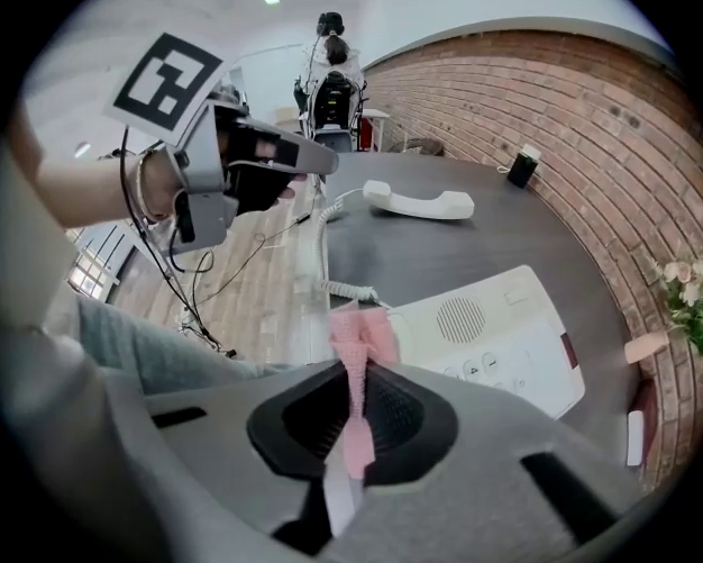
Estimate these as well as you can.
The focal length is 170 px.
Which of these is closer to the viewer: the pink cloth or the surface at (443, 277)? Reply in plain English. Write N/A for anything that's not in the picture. Of the pink cloth and the surface at (443, 277), the lower depth value goes to the pink cloth.
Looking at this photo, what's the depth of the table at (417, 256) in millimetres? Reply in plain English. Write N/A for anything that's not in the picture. Relative to the camera, the table at (417, 256) sits at a depth of 237 millimetres.
